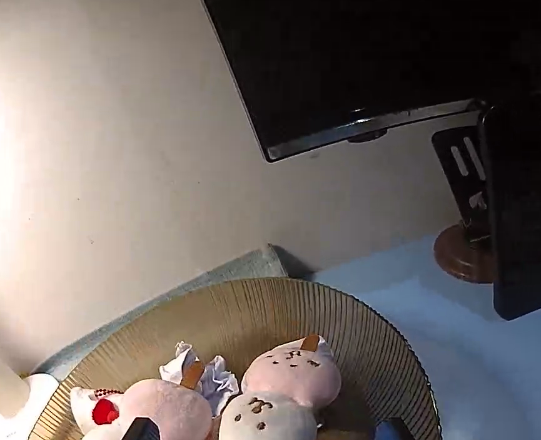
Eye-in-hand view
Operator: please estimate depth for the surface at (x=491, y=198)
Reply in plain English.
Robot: The surface at (x=491, y=198) lies at roughly 229 mm from the camera.
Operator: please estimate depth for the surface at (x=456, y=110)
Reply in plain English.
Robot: The surface at (x=456, y=110) lies at roughly 212 mm from the camera.
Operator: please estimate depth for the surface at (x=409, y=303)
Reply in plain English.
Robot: The surface at (x=409, y=303) lies at roughly 312 mm from the camera.
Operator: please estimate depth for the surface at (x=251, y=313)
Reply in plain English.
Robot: The surface at (x=251, y=313) lies at roughly 277 mm from the camera.
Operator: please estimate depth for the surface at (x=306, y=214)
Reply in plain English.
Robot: The surface at (x=306, y=214) lies at roughly 360 mm from the camera.
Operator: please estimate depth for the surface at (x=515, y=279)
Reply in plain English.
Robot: The surface at (x=515, y=279) lies at roughly 246 mm from the camera.
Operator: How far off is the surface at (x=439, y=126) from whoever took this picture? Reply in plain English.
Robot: The distance between the lens and the surface at (x=439, y=126) is 323 mm.
